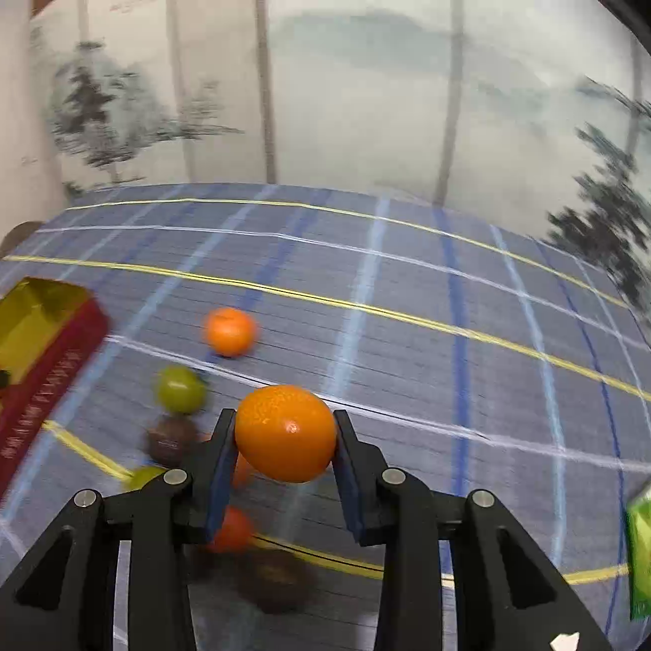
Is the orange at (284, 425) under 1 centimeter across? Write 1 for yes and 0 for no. 0
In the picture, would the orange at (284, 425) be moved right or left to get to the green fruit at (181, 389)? left
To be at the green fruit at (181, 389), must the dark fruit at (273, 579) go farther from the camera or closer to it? farther
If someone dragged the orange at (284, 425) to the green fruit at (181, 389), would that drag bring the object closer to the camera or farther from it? farther
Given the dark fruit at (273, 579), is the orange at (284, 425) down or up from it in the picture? up
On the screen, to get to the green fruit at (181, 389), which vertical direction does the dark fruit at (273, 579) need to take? up
